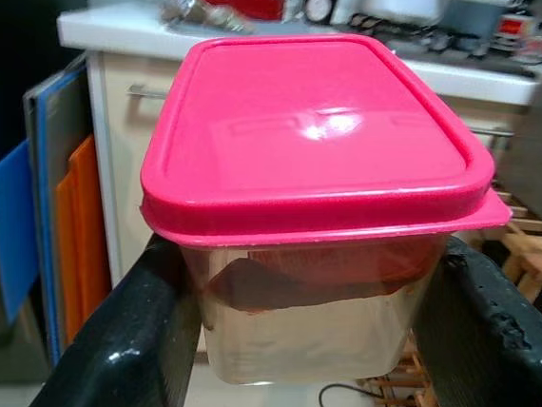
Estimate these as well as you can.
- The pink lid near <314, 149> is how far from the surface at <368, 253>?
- 2.1 centimeters
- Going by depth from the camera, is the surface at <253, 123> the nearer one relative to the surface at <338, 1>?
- Yes
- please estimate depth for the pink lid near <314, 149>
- 7.2 centimeters
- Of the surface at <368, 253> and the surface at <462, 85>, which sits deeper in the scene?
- The surface at <462, 85>
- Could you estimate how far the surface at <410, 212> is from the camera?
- 6.1 centimeters
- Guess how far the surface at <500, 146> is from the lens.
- 61.6 centimeters
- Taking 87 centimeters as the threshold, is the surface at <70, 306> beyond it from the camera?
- No
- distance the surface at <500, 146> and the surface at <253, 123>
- 65.8 centimeters
